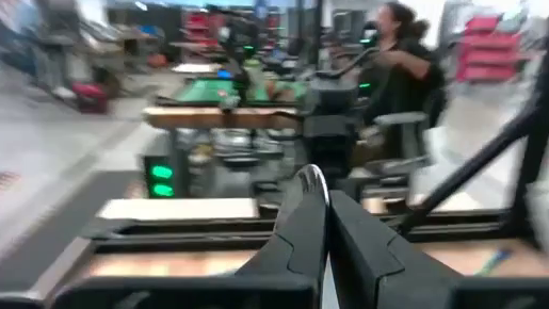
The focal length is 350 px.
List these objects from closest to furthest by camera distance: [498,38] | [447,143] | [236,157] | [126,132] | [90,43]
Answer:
1. [236,157]
2. [447,143]
3. [126,132]
4. [498,38]
5. [90,43]

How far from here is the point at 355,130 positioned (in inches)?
15.24

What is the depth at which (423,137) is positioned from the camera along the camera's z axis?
6.149 ft

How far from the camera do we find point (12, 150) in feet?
11.655

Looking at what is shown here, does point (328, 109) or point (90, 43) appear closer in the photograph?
point (328, 109)

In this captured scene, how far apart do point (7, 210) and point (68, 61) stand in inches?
133.44

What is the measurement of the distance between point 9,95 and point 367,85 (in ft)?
19.138

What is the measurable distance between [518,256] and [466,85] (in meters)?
4.989

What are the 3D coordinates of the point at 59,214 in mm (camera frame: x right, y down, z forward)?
(-1445, 404, 2411)

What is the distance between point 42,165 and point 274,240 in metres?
3.772

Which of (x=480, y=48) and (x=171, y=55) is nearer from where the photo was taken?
(x=480, y=48)

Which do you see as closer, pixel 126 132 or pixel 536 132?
pixel 536 132

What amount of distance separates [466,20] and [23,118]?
6.036 meters

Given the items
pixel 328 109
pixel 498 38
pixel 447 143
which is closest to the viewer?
pixel 328 109

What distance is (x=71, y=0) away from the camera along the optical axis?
4.907m

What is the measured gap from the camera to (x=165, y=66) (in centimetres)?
533.2

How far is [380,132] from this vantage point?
6.224 feet

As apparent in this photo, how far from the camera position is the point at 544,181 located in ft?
1.843

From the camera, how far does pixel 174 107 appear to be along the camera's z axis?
163.6cm

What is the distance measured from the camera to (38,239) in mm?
2142

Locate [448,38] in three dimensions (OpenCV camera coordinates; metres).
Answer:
(2.464, -1.641, 4.688)

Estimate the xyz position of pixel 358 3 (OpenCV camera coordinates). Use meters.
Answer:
(1.165, -2.083, 4.643)

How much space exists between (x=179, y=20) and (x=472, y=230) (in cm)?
528.7
